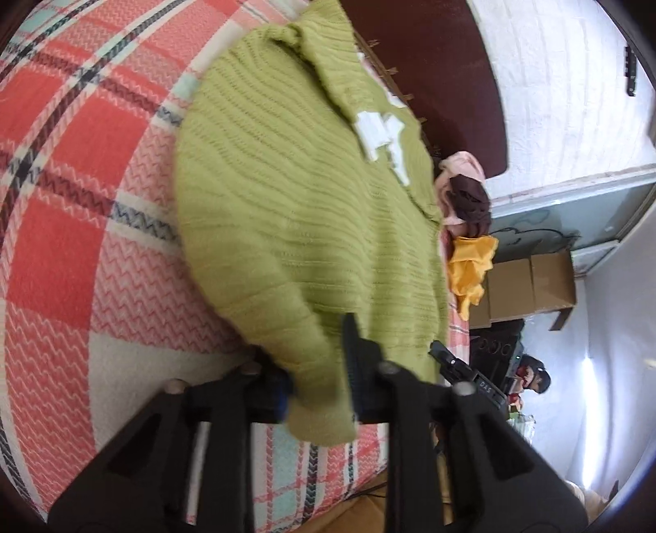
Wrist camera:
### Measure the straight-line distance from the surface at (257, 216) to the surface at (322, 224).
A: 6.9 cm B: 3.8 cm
B

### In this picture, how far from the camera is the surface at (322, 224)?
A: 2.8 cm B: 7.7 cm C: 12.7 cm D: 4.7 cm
C

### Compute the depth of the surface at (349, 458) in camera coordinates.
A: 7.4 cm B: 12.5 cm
B

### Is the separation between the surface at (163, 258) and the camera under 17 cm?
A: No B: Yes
B

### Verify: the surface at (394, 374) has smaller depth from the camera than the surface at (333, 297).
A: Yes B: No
A

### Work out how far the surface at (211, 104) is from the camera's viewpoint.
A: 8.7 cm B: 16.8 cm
A

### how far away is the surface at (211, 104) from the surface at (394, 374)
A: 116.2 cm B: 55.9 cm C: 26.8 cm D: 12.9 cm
D

